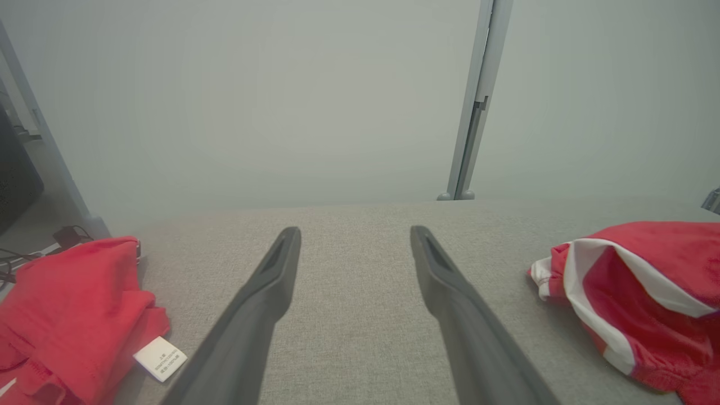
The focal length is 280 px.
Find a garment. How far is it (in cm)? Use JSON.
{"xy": [633, 274], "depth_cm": 19.7}
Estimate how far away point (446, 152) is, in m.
0.74
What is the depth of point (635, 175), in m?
0.85
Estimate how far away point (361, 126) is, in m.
0.67
